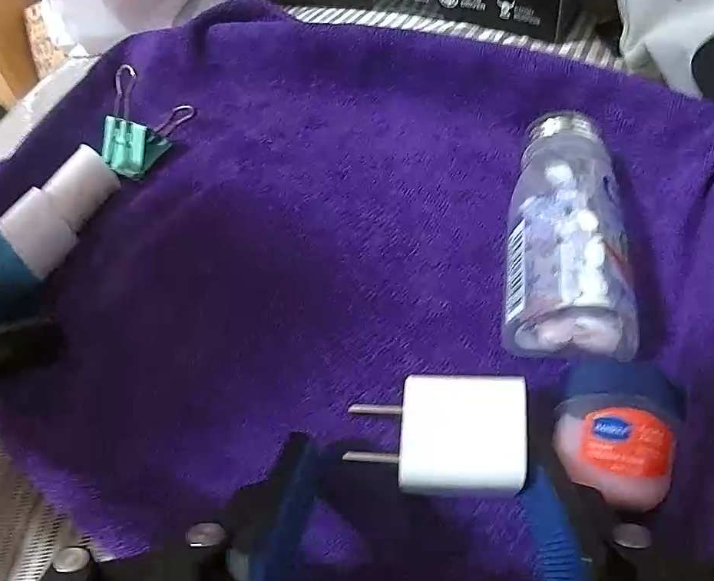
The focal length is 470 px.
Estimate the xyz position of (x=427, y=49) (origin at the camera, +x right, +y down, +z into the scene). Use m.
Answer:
(0.026, -0.099, 0.175)

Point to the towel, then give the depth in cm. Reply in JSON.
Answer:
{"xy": [295, 263], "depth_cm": 16.2}

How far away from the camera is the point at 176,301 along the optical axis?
0.164 meters

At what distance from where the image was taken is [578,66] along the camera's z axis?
151 millimetres

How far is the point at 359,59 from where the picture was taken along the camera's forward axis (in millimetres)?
191

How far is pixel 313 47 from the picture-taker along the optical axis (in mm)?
197

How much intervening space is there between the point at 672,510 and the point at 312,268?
0.428ft

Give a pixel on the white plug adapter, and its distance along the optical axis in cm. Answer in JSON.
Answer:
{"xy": [461, 436], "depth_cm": 9.8}

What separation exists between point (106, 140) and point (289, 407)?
0.175 m

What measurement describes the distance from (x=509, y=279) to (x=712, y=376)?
0.208 feet

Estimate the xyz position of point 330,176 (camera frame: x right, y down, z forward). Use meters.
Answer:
(-0.011, -0.044, 0.181)

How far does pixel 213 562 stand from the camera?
0.070 meters

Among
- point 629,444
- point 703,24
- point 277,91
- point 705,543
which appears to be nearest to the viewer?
point 705,543

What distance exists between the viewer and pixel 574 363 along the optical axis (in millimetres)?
121

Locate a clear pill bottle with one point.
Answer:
(567, 255)

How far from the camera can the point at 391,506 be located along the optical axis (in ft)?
0.378

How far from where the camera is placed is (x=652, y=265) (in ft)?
0.438

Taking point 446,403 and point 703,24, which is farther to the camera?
point 703,24

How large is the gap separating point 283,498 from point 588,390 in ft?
0.249

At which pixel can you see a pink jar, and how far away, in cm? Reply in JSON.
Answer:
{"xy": [617, 447], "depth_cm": 9.4}

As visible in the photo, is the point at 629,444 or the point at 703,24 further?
the point at 703,24
